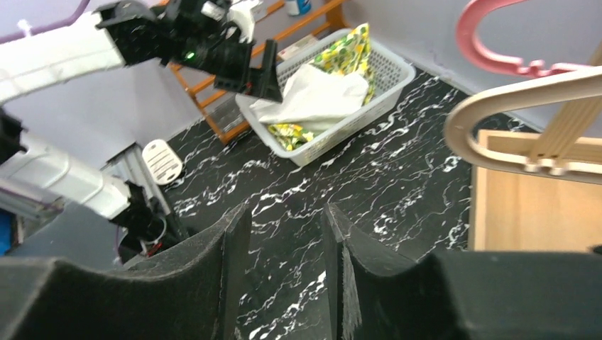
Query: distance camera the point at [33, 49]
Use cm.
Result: 35.5 cm
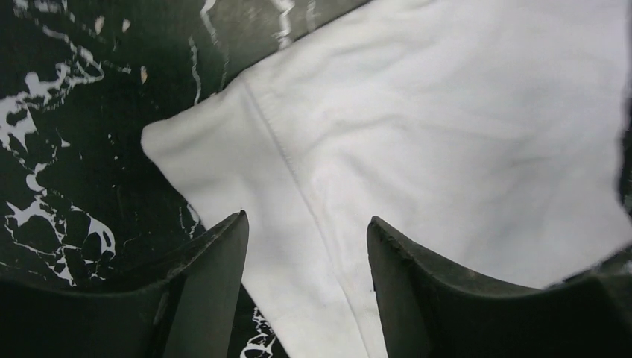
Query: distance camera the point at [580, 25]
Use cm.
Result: 23.1 cm
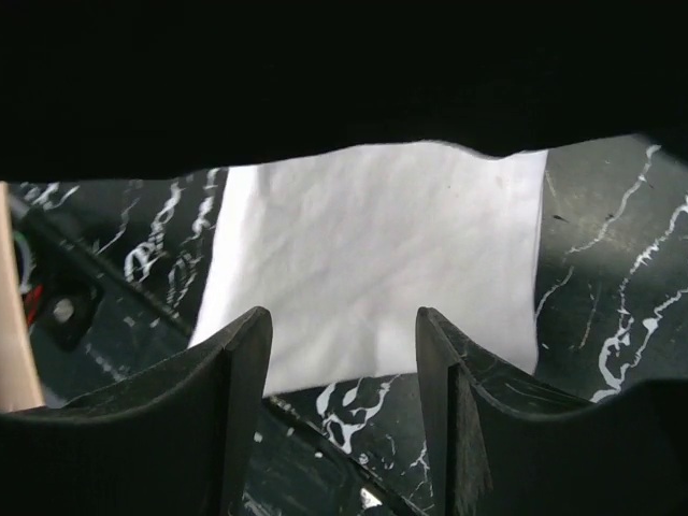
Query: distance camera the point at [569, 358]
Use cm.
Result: 26.6 cm
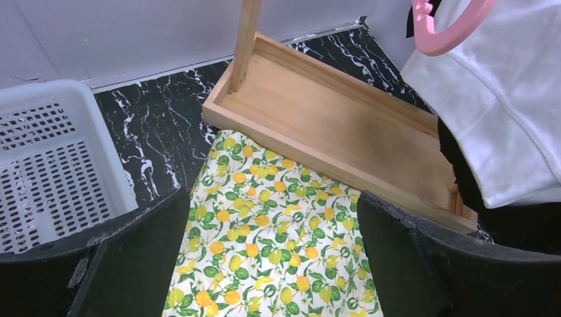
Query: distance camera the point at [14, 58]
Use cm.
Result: 44.4 cm
